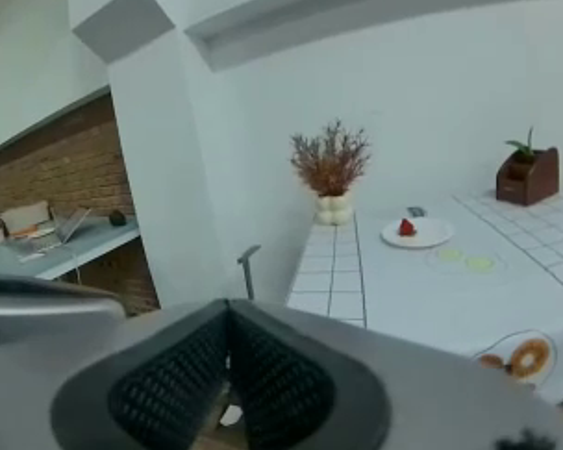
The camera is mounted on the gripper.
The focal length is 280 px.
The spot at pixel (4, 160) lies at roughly 65.8in from the camera.
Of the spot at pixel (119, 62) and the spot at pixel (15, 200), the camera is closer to the spot at pixel (119, 62).
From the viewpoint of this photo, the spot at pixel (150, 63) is 32.1in away.
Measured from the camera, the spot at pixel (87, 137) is 50.5in away.
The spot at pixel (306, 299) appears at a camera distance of 18.0in.
